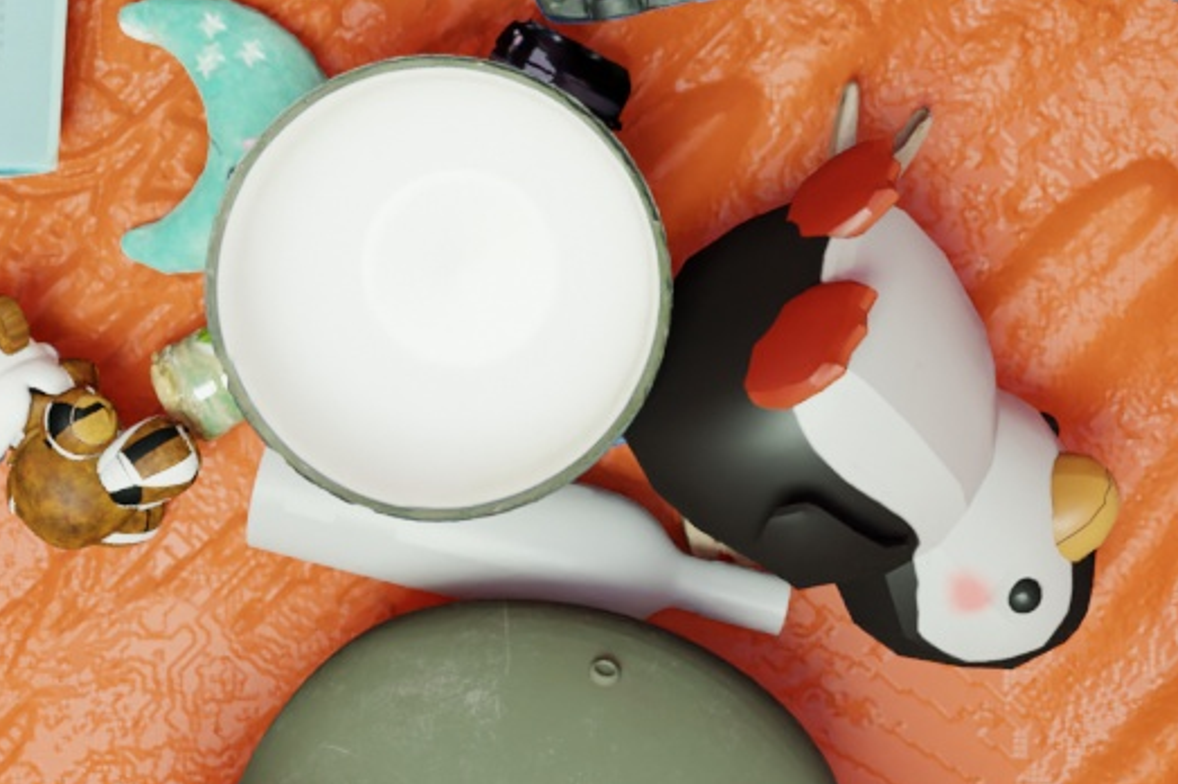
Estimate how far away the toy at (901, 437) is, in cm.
73.4
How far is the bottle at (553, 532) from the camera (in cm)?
75.7
